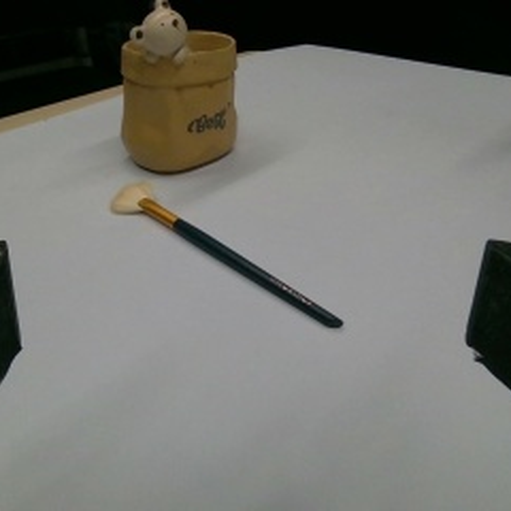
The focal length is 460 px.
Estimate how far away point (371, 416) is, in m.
0.162
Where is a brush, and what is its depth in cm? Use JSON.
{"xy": [133, 201], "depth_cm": 28.3}
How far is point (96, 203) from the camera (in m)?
0.293
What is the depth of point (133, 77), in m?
0.296
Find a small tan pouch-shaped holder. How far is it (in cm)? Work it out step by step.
Position in the image: (182, 122)
Endpoints: (124, 101), (233, 101)
Size in pixels = 233 - 124 = 109 px
Physical size ~ 7.3 cm
Depth = focal length * physical size / size in pixels = 460 * 7.3 / 109 = 30.8 cm
